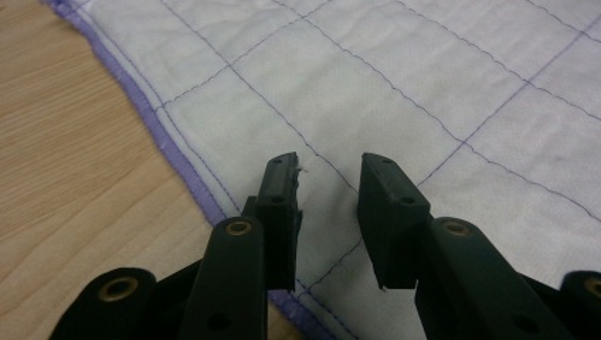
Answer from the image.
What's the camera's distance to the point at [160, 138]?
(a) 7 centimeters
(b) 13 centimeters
b
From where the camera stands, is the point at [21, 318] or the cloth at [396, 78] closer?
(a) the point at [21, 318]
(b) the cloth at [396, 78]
a
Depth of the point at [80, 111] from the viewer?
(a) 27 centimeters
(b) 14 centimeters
b
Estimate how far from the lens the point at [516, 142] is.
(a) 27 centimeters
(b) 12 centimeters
b
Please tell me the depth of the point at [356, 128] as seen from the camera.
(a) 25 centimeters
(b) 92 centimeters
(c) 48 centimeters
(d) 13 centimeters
d
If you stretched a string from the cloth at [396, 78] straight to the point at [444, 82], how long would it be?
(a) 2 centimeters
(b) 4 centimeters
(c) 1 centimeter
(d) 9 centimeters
a
